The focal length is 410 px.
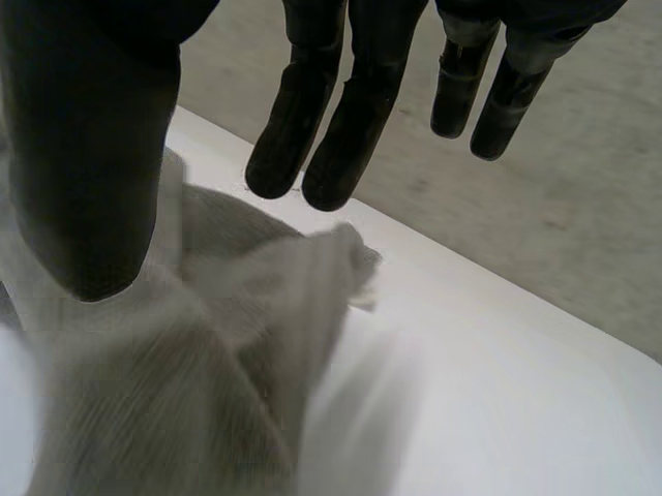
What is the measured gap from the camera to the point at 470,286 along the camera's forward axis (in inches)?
21.07

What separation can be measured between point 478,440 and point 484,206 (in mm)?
452

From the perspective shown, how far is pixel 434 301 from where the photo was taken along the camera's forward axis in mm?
446

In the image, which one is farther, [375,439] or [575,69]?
[575,69]

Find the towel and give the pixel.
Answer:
(208,362)

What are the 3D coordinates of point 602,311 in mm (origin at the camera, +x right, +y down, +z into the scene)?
(415, 101, 609)

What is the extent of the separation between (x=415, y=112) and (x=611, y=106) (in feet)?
0.884

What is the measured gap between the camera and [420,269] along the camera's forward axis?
52.6cm

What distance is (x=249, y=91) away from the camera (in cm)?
76.4

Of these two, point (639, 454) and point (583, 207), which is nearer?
point (639, 454)

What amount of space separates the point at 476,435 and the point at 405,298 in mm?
173

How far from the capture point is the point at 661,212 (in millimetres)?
555

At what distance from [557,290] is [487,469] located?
1.544ft

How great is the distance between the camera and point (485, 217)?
0.647 m

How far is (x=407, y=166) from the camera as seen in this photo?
2.229ft

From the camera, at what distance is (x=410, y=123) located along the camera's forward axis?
66.3cm

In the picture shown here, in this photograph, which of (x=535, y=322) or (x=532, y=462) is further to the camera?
(x=535, y=322)

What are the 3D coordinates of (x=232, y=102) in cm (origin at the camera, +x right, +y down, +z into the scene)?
(-18.3, -27.4, 78.4)
